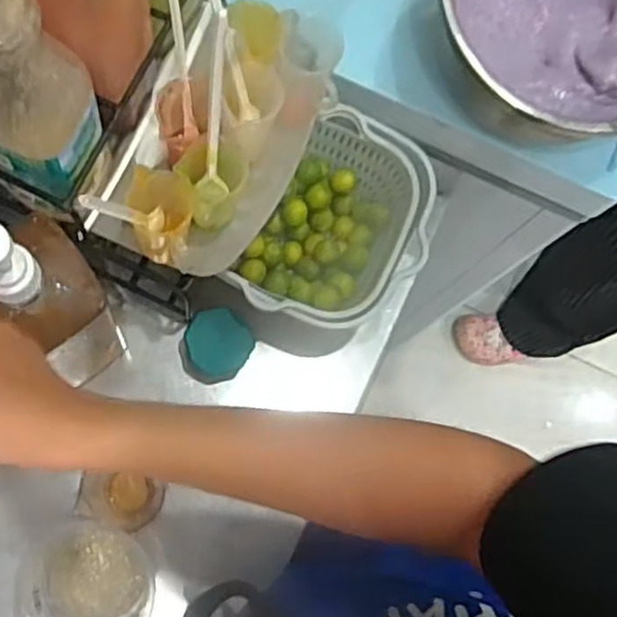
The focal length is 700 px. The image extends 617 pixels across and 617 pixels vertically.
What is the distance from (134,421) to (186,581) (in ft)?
1.294

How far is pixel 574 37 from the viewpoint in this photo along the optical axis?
764 millimetres

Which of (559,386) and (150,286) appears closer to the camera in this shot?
(150,286)

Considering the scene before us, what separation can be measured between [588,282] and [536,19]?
699 mm

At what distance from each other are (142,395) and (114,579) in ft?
0.611

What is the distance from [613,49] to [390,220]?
0.856 feet

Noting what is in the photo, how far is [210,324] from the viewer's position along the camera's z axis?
26.69 inches

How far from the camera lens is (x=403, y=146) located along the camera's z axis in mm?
712

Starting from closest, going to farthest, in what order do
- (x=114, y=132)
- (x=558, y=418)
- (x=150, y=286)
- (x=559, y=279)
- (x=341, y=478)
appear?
(x=341, y=478), (x=114, y=132), (x=150, y=286), (x=559, y=279), (x=558, y=418)

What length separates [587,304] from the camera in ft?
4.562

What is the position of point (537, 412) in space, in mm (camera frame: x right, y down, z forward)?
(483, 229, 1547)

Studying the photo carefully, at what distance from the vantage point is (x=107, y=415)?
0.327 m

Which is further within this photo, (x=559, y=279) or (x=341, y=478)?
(x=559, y=279)

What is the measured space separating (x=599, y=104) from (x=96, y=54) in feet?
1.600

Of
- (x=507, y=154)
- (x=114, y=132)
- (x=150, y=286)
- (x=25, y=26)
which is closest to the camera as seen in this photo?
(x=25, y=26)

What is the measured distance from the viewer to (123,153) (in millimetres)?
634

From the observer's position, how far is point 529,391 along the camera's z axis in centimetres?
153.5

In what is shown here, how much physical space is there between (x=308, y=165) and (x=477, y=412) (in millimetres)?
952

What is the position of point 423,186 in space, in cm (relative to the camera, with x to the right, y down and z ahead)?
(10.6, -11.2, 71.0)

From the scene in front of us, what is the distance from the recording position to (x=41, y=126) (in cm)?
49.5

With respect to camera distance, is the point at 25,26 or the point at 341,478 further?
the point at 25,26

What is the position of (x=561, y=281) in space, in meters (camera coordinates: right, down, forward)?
(0.466, -0.040, 1.398)

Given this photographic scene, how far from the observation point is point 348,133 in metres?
0.718
